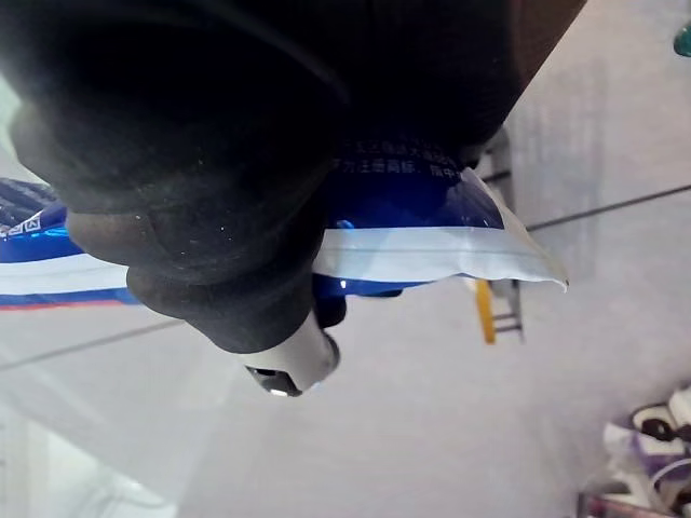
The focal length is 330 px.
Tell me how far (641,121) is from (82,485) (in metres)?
1.649

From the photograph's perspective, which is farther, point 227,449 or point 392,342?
point 227,449

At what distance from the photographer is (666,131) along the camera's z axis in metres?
0.359

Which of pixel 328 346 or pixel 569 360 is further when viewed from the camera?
pixel 569 360

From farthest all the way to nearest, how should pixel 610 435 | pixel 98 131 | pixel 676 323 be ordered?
pixel 610 435 > pixel 676 323 > pixel 98 131

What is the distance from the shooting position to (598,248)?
0.459m

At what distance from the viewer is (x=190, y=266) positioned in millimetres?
68

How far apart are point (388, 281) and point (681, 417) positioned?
762mm

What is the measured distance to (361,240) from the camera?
8.3 centimetres

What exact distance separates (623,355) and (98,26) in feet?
2.560

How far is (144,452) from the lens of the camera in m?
1.048

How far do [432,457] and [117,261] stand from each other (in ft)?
3.526

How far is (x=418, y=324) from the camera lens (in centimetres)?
62.0

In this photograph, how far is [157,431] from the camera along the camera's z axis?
104.8 centimetres

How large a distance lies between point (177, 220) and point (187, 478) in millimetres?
1333

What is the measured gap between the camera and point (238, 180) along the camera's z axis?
0.195 feet

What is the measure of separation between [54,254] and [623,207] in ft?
1.851

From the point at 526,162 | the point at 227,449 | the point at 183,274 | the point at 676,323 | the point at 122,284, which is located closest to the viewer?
the point at 183,274

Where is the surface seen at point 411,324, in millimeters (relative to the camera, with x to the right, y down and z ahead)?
(144, 101, 623)

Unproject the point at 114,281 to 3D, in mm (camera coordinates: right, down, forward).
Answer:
(-69, 3, 100)

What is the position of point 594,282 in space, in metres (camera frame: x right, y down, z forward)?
(0.392, 0.016, 0.494)

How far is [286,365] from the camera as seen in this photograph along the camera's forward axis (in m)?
0.097

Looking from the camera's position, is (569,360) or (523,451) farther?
(523,451)
